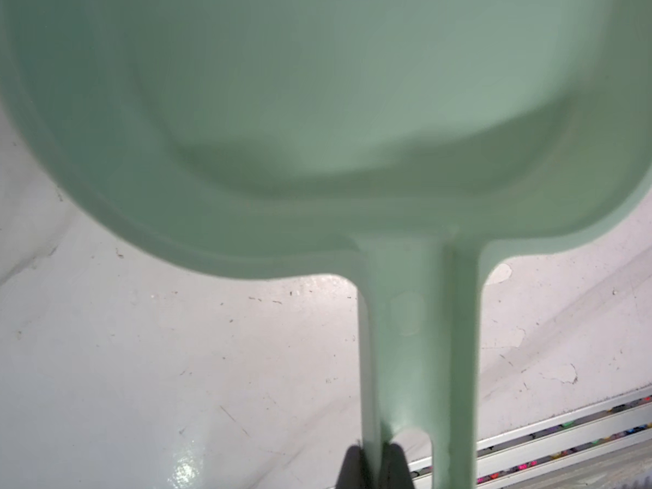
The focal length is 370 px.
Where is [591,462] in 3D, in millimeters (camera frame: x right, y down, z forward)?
(220, 169, 271)

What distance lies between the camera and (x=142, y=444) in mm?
237

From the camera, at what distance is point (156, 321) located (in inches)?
8.16

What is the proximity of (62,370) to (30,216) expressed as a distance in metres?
0.081

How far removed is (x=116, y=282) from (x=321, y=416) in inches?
5.41

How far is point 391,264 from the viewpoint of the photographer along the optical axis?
8.1cm

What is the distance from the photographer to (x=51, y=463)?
239mm

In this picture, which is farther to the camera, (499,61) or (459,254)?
(499,61)

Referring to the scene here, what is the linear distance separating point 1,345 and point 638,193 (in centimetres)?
27.6

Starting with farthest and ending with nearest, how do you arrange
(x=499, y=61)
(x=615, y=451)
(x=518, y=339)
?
(x=615, y=451) → (x=518, y=339) → (x=499, y=61)

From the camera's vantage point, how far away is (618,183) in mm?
83

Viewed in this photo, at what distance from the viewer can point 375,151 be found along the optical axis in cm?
10.6

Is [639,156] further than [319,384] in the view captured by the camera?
No

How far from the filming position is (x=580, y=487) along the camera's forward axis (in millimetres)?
279

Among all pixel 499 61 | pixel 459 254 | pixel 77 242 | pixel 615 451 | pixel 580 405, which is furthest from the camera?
pixel 615 451

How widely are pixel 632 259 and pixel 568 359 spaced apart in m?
0.074

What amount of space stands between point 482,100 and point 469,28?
0.71 inches

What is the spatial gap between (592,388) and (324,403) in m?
0.195

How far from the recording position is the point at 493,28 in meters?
0.100

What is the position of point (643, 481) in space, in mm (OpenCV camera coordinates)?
(281, 197, 283)

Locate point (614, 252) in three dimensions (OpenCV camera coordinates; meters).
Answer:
(0.176, 0.004, 0.203)

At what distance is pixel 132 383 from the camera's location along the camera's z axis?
0.724ft

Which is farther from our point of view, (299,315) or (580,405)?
(580,405)
